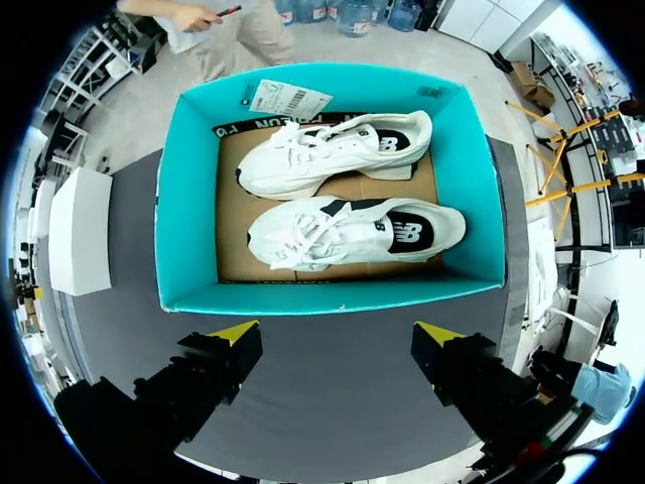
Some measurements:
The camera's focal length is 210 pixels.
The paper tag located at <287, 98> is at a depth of 243 mm.
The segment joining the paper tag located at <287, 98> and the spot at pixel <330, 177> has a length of 148 mm.
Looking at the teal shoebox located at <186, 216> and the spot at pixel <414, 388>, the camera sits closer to the teal shoebox located at <186, 216>.
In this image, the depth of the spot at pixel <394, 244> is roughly 287 mm.
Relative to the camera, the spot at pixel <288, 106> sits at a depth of 264 mm.
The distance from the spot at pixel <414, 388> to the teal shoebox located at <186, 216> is 512 mm.
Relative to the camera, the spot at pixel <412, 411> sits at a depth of 353 mm.
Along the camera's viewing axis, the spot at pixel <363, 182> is 336 mm out.
